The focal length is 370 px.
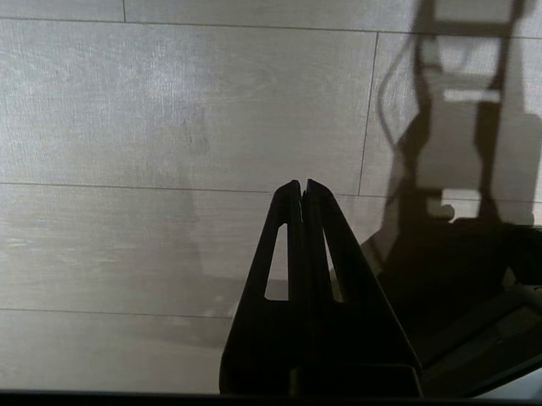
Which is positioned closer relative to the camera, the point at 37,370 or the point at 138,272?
the point at 138,272

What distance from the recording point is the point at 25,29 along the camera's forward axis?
42.4 centimetres

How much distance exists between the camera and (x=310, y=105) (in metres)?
0.447

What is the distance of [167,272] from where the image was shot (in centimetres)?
52.2

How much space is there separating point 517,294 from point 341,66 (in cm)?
29.8

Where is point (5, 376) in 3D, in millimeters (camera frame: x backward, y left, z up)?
(-594, 435, -286)

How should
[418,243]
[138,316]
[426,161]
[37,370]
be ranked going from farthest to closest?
[37,370]
[138,316]
[418,243]
[426,161]

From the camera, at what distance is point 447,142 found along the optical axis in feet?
1.504

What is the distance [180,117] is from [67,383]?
0.481 m

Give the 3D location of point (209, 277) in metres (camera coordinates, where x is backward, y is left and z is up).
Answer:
(-0.525, 0.088, -0.106)

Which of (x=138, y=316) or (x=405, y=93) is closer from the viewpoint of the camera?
(x=405, y=93)

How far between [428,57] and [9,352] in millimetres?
739

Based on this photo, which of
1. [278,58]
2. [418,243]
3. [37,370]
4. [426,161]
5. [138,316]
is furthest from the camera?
[37,370]

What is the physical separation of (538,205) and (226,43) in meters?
0.451

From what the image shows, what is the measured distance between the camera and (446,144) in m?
0.459

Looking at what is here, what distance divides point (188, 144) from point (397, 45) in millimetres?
273

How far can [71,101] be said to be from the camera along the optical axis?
44.9 cm

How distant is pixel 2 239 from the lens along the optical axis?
513 mm

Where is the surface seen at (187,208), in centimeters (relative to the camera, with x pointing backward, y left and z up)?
(-49.1, 11.0, -0.7)

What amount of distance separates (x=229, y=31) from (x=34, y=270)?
42.9cm

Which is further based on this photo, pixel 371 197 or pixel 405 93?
pixel 371 197

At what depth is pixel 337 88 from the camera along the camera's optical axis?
440mm

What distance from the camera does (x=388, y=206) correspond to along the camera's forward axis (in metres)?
0.487
